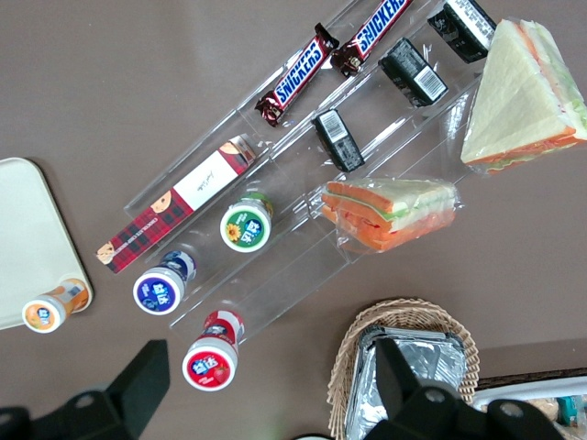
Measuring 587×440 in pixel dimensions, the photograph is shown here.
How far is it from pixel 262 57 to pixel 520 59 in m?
0.322

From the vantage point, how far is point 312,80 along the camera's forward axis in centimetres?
50.0

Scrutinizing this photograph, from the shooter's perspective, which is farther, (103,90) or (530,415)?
(103,90)

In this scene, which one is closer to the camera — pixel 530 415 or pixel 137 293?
pixel 530 415

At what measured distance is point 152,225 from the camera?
45.1 centimetres

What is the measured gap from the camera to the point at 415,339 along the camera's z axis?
1.764 feet

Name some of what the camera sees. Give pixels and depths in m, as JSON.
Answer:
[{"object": "foil container", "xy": [438, 359], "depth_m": 0.538}, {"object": "red-lidded cup", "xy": [212, 360], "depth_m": 0.390}, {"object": "sandwich", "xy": [523, 96], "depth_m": 0.312}, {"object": "orange-striped wedge", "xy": [390, 214], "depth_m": 0.299}, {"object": "orange-lidded cup", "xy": [55, 309], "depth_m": 0.514}, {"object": "tray", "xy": [32, 238], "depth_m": 0.574}]

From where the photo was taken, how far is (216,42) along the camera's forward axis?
19.57 inches

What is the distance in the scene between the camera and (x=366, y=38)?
1.484ft

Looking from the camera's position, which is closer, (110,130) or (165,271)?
(165,271)

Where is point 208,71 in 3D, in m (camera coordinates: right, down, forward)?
(-0.128, -0.216, 0.507)

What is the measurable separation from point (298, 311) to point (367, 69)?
393mm

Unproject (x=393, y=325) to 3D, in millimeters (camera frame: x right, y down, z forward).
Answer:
(154, 171, 570)

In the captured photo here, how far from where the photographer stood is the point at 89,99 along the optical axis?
1.707 feet

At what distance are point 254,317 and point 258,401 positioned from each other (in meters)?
0.173

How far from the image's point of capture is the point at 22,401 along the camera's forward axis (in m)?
0.656

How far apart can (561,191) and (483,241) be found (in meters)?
0.136

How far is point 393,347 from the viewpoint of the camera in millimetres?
126
